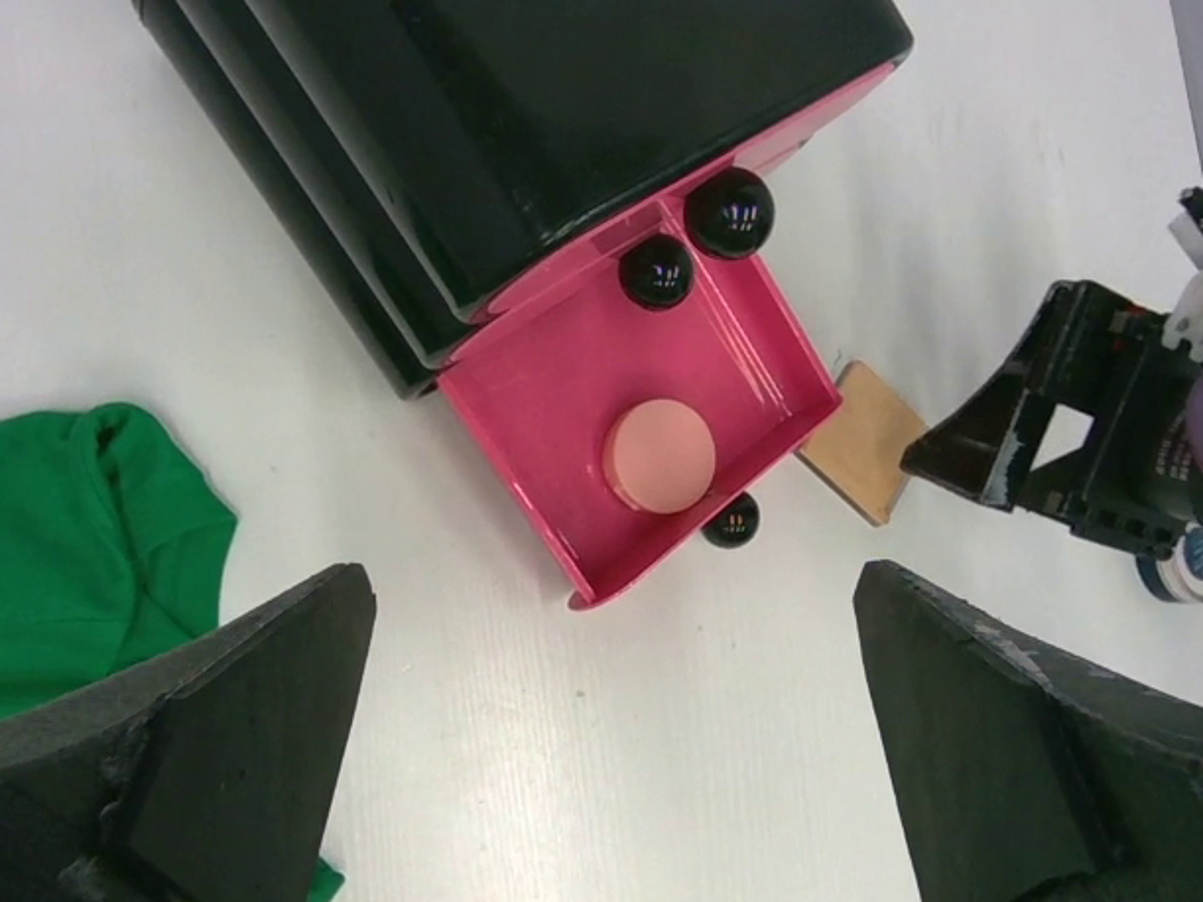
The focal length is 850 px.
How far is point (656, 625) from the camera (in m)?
0.417
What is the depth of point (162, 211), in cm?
35.5
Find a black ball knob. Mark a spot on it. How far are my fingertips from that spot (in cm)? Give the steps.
Where the fingertips would meet: pixel (612, 582), depth ≈ 14.9 cm
Black ball knob: pixel (729, 205), depth ≈ 27.5 cm
Forward = object depth − fingertip depth = 27.5 − 14.9 = 12.6 cm
Right of the fingertips ≈ 3.6 cm
Down from the fingertips ≈ -10.6 cm
Straight-line distance = √(forward² + right² + down²) = √(12.6² + 3.6² + (-10.6)²) = 16.9 cm
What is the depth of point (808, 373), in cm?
43.4
